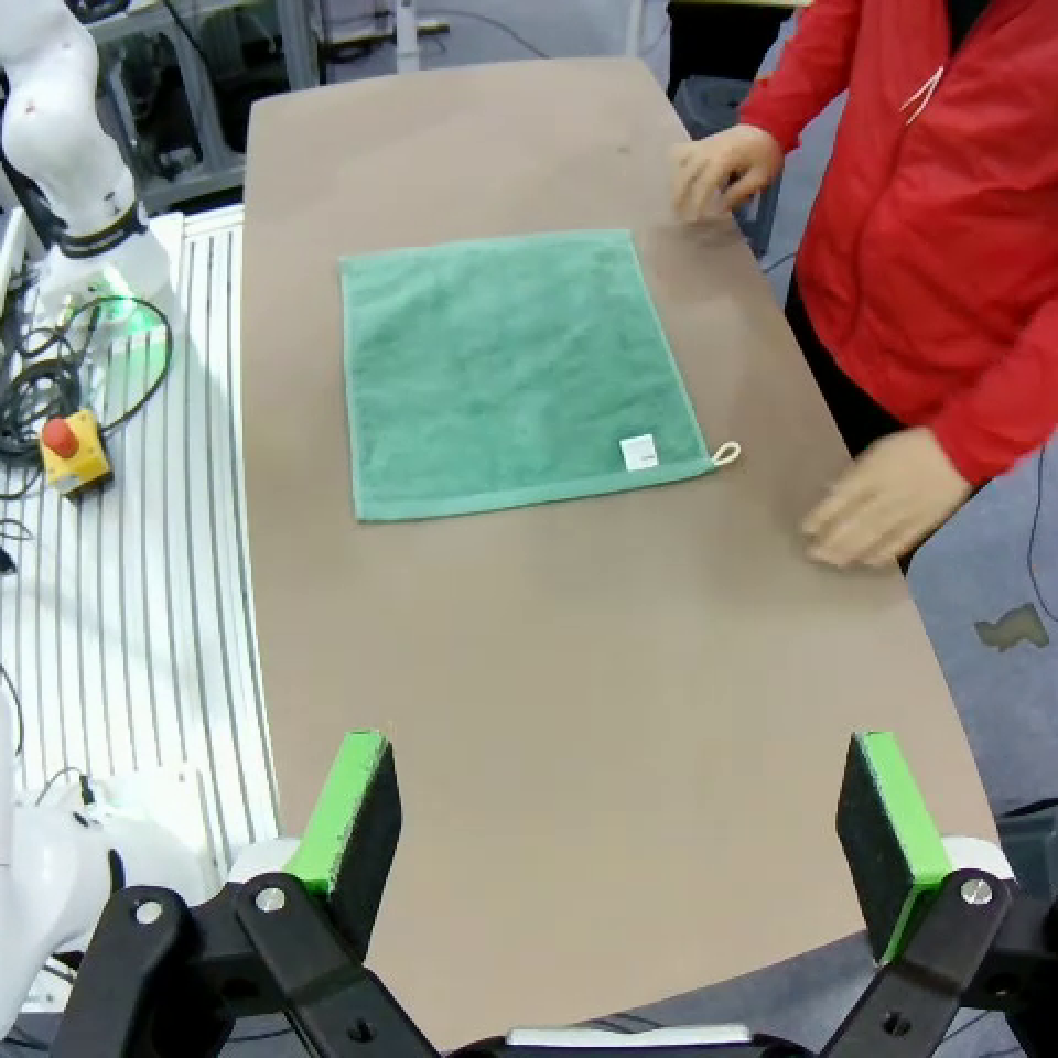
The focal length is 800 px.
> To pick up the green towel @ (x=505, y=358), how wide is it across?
13.2 in.
